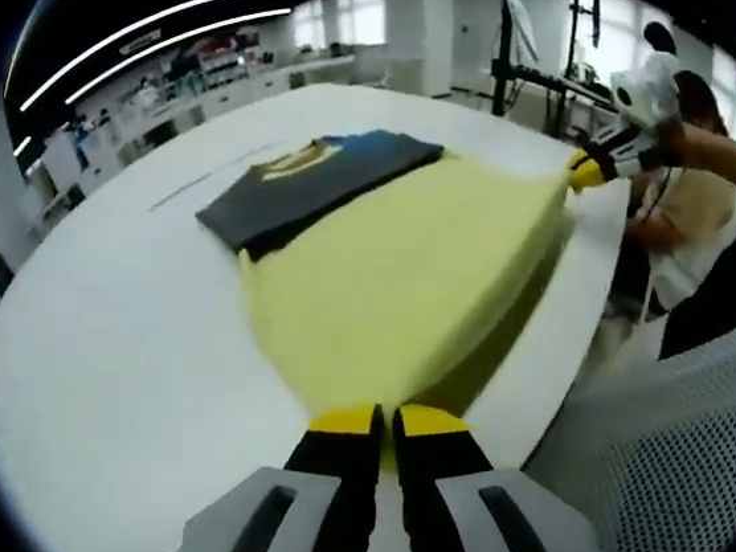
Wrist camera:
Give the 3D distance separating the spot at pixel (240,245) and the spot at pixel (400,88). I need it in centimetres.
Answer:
447.7 centimetres.
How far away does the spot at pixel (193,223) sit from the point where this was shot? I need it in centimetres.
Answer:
31.6 centimetres.
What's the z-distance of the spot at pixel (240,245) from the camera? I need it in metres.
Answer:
0.253 metres.
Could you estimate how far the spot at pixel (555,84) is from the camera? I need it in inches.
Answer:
17.8 inches.
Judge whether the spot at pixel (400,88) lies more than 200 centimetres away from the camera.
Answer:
Yes.
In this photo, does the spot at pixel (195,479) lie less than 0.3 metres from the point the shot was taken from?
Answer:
Yes.
